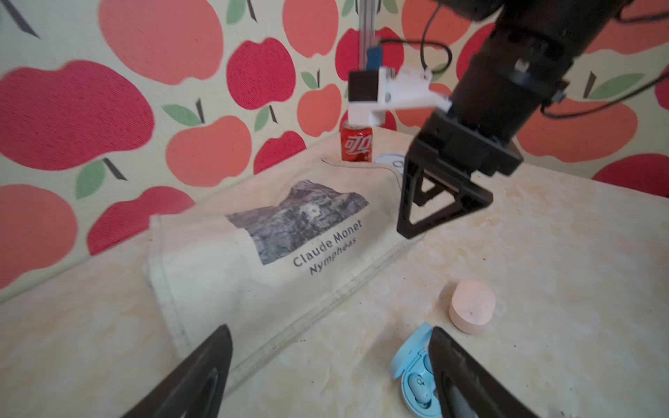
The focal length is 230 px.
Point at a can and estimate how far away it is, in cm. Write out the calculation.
Position in the image: (356, 135)
Edge pixels: (340, 141), (371, 141)
Apparent span = 371 - 340 = 31 px
Physical span ≈ 6.1 cm
Distance = focal length × physical span / apparent span = 230 × 6.1 / 31 = 45.3 cm
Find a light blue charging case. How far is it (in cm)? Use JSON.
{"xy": [409, 362], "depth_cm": 22.4}
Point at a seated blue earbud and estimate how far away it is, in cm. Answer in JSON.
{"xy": [419, 388], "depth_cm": 20.7}
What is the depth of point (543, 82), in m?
0.131
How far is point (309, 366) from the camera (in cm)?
24.8
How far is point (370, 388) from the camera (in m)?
0.229
